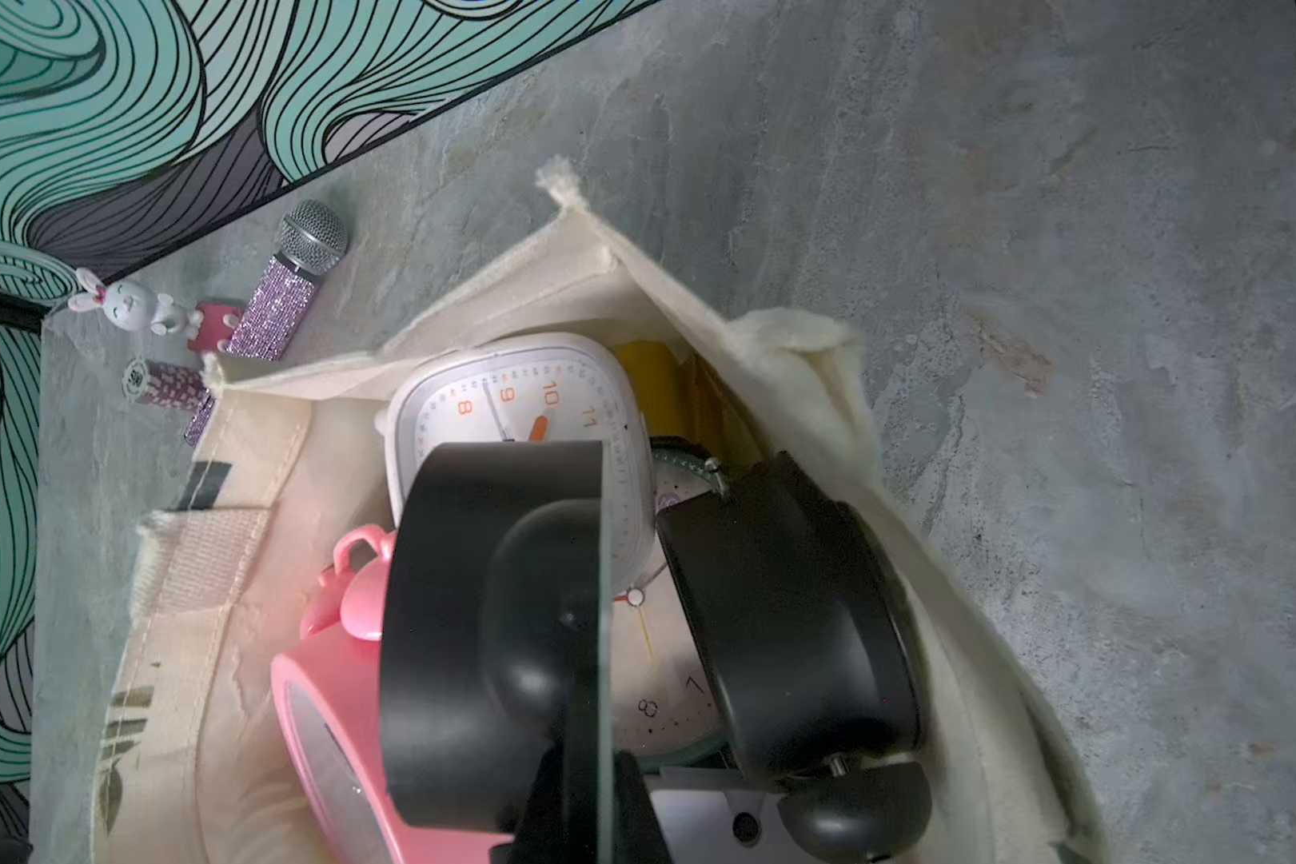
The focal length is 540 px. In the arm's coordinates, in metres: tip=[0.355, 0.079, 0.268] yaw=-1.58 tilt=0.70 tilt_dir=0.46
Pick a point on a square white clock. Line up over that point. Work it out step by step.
Square white clock: pixel (510, 399)
Spot straight below the gripper: (727, 623)
Gap right in the image ≈ -0.054 m
Gap up in the image ≈ 0.089 m
Image right, in the arm's axes = (cos(yaw), sin(yaw)) = (cos(-1.58), sin(-1.58)) = (-0.009, -1.000)
Image up, in the arm's axes = (-sin(yaw), cos(yaw)) = (1.000, -0.009)
Move = gap right × image right + gap up × image up = -0.054 × (-0.009, -1.000) + 0.089 × (1.000, -0.009) = (0.089, 0.053) m
Goal = tip + move = (0.355, 0.079) + (0.089, 0.053) = (0.444, 0.132) m
Distance to move = √(0.089² + 0.053²) = 0.104 m
Lined up to begin with (within 0.02 m)? 0.104 ≥ 0.02, so no
